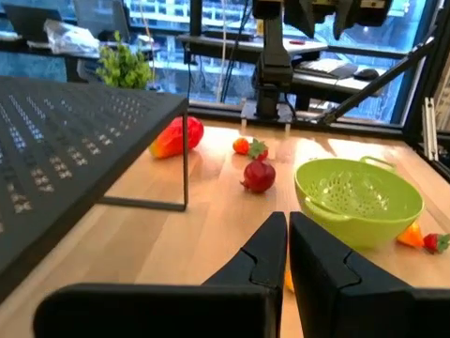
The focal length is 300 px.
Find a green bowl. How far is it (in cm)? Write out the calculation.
Pixel: (358, 196)
Endpoints: (304, 162), (403, 232)
Span in pixels = sqrt((403 - 304)^2 + (232 - 162)^2) = 121 px
Physical span: about 14.8 cm
Distance from the camera = focal length * physical span / span in pixels = 300 * 14.8 / 121 = 36.7 cm
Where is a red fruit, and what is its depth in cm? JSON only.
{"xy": [258, 176], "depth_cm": 44.8}
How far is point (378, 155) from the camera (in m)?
0.657
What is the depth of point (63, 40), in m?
1.961
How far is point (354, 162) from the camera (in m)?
0.417
